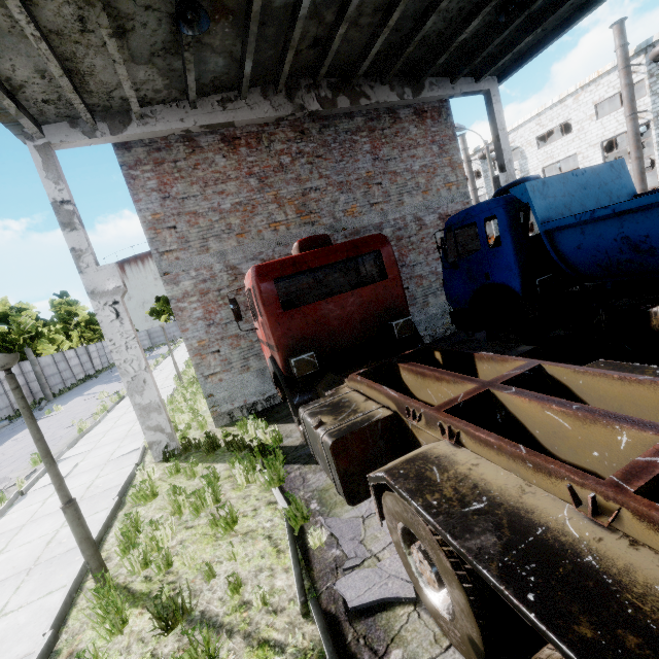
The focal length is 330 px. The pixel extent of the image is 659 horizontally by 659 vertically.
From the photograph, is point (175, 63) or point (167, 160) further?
point (167, 160)

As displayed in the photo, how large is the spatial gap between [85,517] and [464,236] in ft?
43.1

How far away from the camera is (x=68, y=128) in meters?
7.27

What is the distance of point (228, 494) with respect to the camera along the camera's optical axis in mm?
5805

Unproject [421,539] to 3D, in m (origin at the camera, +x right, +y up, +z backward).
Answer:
(0.70, -1.60, -2.52)

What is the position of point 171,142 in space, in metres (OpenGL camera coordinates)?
(-4.14, 4.89, -8.62)

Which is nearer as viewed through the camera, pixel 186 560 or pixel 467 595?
pixel 467 595

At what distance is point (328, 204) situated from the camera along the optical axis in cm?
1012

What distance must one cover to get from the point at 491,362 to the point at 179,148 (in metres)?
9.16

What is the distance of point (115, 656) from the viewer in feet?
11.3

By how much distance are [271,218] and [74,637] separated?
8986 mm

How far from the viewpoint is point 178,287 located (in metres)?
8.84

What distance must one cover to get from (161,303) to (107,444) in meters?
60.1

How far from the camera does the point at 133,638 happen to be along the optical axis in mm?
3576

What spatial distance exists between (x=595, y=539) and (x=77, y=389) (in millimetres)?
37199

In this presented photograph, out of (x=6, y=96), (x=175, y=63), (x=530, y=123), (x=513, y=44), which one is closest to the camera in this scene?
(x=6, y=96)

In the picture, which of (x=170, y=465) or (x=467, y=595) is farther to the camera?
(x=170, y=465)

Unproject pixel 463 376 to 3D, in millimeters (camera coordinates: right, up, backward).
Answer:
(1486, -518, -3645)

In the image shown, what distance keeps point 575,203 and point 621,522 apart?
6.44 m

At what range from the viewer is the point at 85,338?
46094 millimetres

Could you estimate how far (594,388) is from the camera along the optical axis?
2.97m

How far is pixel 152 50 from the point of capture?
6.34 meters

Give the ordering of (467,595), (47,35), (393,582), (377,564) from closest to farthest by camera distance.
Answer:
(467,595), (393,582), (377,564), (47,35)
